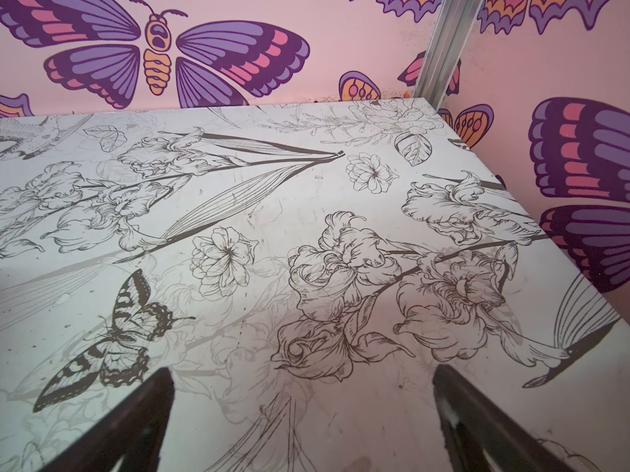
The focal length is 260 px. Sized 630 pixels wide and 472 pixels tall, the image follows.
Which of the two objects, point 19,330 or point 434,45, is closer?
point 19,330

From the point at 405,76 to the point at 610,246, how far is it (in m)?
0.330

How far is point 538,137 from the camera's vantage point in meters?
0.300

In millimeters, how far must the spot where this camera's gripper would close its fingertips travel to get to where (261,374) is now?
84

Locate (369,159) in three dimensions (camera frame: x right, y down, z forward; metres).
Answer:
(0.063, -0.085, 0.315)

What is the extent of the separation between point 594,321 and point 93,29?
0.571m

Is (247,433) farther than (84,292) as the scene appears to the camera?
No

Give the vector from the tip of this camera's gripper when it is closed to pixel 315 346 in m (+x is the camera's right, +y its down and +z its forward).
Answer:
(0.003, 0.020, 0.085)

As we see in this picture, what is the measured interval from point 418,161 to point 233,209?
0.718 feet

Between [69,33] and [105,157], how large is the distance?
15.9 centimetres

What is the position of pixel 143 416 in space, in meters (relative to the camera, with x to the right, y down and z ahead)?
(-0.051, 0.050, 0.077)

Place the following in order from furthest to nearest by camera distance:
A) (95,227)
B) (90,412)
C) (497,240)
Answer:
(497,240)
(95,227)
(90,412)

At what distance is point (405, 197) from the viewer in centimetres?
27.8

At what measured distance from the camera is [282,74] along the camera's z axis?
388 mm

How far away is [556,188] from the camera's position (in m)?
0.288

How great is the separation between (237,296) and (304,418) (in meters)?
0.088

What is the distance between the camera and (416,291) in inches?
8.34

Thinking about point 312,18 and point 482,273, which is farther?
point 312,18

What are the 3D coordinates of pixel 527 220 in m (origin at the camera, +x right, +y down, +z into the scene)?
(0.209, -0.015, 0.270)

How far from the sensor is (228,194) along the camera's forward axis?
0.868 ft

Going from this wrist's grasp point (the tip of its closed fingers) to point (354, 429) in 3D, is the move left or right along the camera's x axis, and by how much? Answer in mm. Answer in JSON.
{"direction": "right", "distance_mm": 26}

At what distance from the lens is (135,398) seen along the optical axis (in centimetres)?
7.6

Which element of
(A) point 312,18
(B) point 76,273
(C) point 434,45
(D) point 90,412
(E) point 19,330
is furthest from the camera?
(C) point 434,45

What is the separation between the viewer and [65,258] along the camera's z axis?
20.6 cm

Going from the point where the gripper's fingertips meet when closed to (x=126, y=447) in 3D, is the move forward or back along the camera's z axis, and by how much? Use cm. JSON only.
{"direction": "back", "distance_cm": 2.5}

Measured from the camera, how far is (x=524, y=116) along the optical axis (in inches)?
12.26

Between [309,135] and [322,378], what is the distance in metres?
0.266
